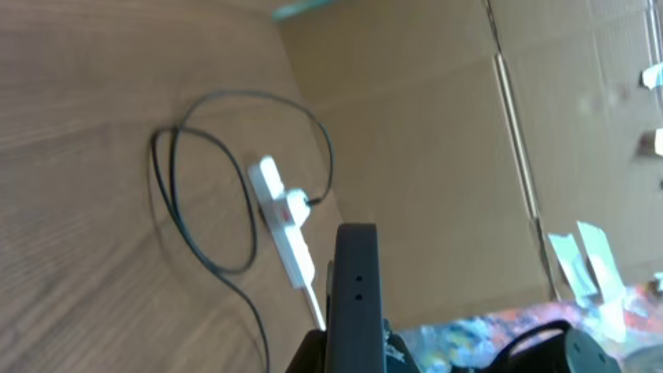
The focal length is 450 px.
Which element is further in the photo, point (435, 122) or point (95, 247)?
point (435, 122)

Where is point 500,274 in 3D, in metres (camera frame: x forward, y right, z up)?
(1.050, 0.408, -0.211)

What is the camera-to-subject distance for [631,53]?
2.896 feet

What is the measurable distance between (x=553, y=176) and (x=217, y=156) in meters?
0.741

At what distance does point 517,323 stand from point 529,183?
1.214ft

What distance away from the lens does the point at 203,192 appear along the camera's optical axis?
1.797 ft

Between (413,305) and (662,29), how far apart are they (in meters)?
0.816

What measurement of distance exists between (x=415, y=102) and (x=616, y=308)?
68.6 cm

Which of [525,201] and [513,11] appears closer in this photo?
[513,11]

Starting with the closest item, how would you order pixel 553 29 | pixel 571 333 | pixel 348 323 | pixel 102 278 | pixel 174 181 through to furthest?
pixel 348 323, pixel 571 333, pixel 102 278, pixel 174 181, pixel 553 29

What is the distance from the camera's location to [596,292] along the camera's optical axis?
101.3 cm

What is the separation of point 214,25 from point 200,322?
448mm

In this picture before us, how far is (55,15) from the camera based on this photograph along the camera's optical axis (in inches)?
15.86

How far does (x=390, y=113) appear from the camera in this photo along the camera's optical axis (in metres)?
1.011

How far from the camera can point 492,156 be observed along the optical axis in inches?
38.85

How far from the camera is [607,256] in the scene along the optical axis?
987mm

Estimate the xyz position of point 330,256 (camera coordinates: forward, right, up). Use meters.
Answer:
(0.932, 0.000, -0.145)

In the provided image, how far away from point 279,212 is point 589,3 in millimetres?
756

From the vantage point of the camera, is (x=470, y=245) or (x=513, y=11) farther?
(x=470, y=245)

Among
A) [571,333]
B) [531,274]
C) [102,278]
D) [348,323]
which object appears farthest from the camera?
[531,274]

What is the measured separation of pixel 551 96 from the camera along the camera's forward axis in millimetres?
931

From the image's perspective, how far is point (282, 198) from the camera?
667 millimetres

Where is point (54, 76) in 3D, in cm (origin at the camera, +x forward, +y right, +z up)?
(38.3, -22.7, 9.0)
